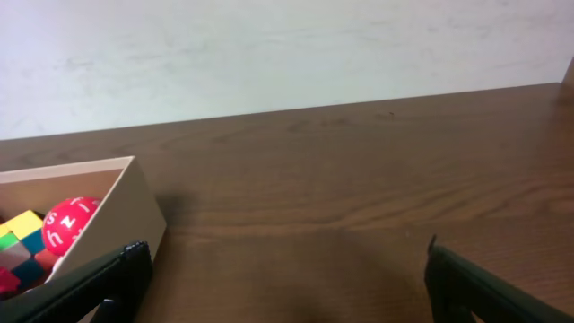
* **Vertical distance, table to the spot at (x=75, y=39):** 18.5 cm
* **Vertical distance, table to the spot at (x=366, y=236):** 0.0 cm
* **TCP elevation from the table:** 16.7 cm
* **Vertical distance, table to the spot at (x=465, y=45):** 8.9 cm
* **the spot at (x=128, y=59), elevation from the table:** 13.8 cm
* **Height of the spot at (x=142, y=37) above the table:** 17.4 cm
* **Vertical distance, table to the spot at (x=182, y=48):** 14.6 cm
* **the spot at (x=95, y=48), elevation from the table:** 16.5 cm
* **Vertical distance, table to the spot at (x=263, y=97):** 3.1 cm
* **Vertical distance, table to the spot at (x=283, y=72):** 7.7 cm
